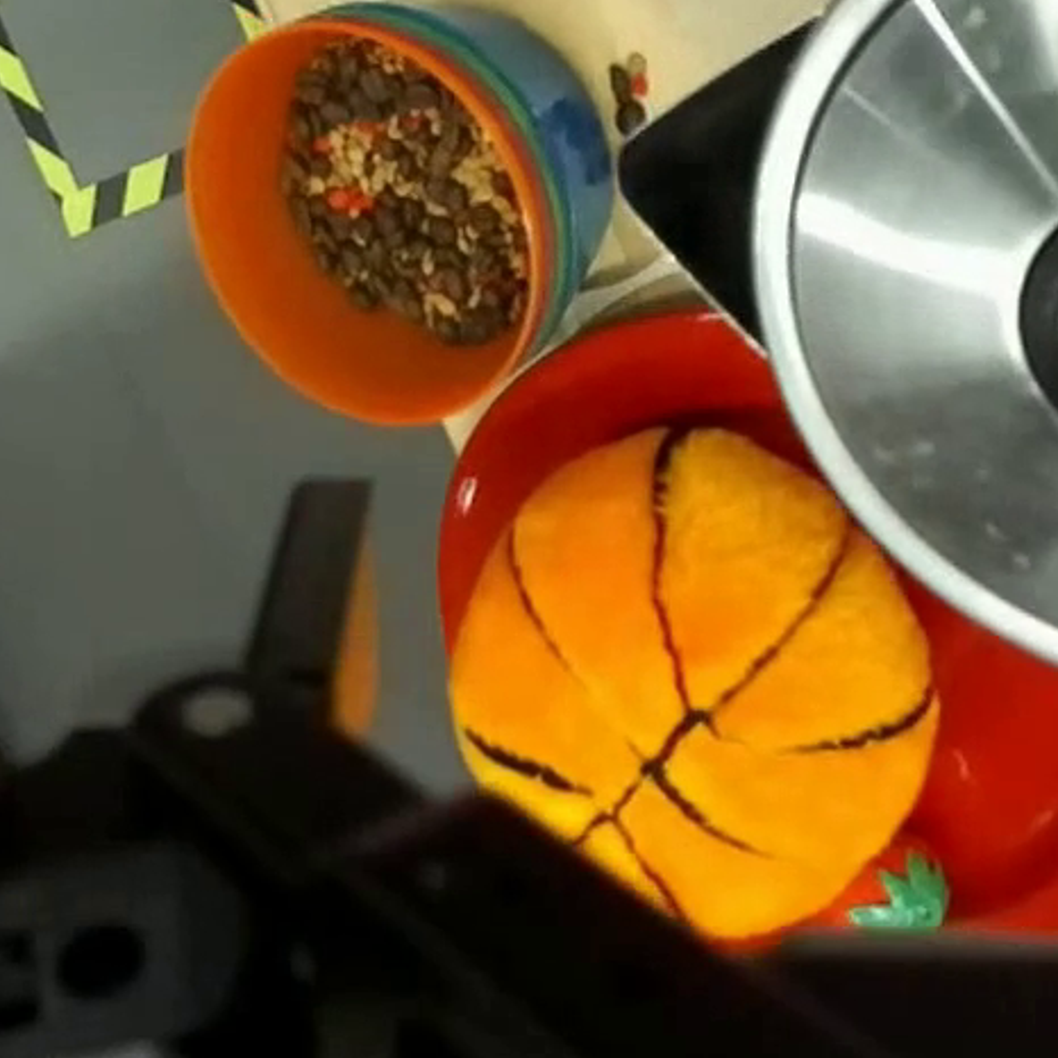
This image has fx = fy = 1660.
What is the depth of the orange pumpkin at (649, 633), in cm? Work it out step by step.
Real size ≈ 13.4 cm
Edge pixels: (506, 537), (909, 809)
Size in pixels = √((909 − 506)² + (809 − 537)²) = 486 px
Distance = focal length × real size ÷ size in pixels = 1660 × 13.4 ÷ 486 = 45.8 cm
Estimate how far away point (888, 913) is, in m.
0.512
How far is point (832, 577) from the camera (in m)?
0.445
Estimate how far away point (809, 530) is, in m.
0.450
